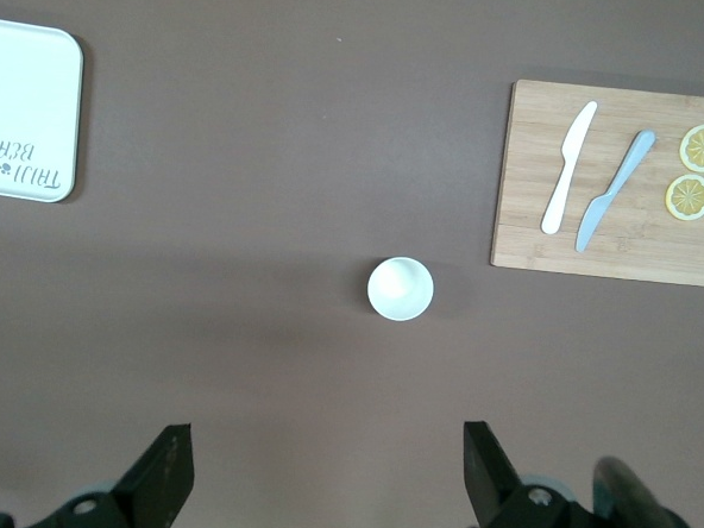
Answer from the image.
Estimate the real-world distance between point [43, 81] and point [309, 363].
51.0 centimetres
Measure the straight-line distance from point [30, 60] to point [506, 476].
73.3 centimetres
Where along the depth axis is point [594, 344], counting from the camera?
62.8 centimetres
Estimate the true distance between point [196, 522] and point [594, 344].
62.5 centimetres
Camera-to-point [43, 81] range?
59.7 centimetres
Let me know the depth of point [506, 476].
11.4 centimetres
